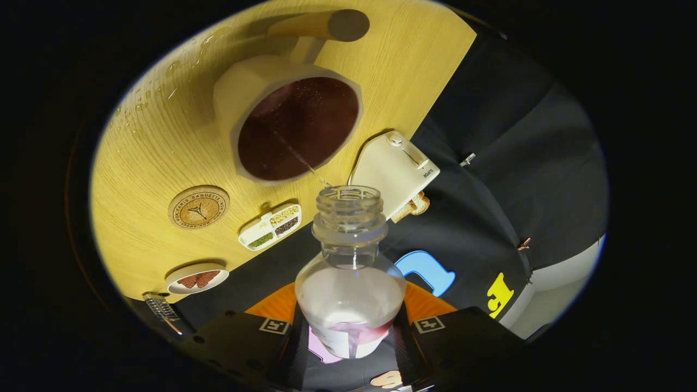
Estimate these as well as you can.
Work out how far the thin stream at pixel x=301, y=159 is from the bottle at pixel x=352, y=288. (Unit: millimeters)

107 mm

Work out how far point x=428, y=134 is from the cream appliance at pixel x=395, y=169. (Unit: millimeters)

822 mm

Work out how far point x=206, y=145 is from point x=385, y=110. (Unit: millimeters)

308 mm

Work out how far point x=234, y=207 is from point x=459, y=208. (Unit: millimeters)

945 mm

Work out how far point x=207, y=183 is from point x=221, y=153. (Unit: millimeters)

51 mm

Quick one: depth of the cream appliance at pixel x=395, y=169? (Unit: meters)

0.360 m

